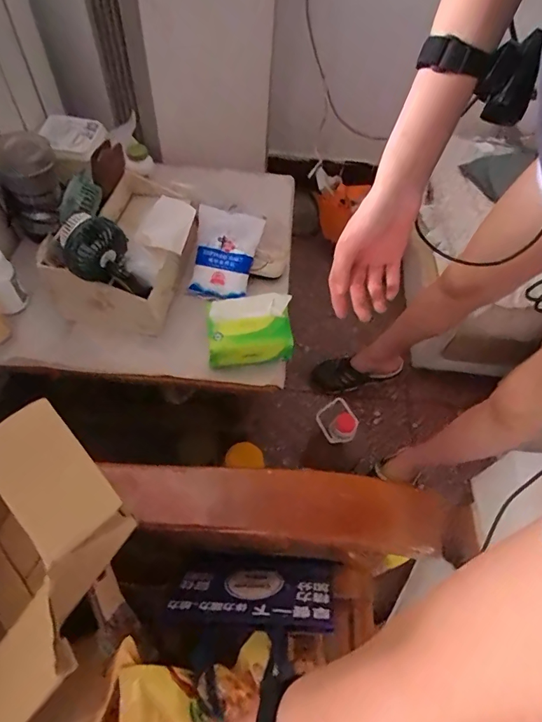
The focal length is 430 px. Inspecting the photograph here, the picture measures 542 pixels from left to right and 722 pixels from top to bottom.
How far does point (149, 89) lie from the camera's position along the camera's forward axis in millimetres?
970

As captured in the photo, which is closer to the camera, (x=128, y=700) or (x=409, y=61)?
(x=128, y=700)

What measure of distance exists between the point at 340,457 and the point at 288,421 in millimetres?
168

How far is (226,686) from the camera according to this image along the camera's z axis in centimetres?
48.8

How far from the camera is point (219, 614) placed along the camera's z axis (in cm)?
55.8

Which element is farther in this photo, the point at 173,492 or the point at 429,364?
the point at 429,364

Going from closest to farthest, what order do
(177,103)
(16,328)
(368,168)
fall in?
(16,328)
(177,103)
(368,168)

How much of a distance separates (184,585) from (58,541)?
16.26 inches

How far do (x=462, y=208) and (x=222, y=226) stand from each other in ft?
2.16

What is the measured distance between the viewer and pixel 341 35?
132.6 cm

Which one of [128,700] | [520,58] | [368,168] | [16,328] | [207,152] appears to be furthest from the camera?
[368,168]

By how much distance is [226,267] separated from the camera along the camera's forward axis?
0.77m

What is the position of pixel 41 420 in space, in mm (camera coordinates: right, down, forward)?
(-174, 45, 323)

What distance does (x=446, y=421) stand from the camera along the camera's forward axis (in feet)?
3.93

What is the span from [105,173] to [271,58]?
2.516ft

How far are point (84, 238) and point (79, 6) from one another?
976 millimetres

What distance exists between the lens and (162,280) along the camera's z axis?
0.72 meters

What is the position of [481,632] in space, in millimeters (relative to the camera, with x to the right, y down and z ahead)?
(84, 109, 171)

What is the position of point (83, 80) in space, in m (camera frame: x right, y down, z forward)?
(-0.515, -0.772, 1.173)

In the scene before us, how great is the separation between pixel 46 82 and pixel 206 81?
1.251 ft

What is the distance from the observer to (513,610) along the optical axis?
0.16 meters

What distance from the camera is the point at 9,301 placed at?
720mm

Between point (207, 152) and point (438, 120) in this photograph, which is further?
point (207, 152)
